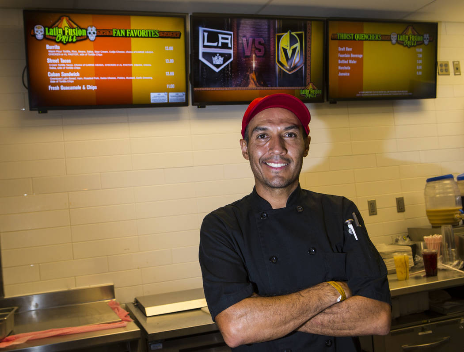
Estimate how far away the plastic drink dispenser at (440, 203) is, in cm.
334.2
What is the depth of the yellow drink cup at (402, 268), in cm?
284.8
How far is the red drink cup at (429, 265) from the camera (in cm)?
286.3
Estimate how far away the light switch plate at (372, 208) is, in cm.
349.6
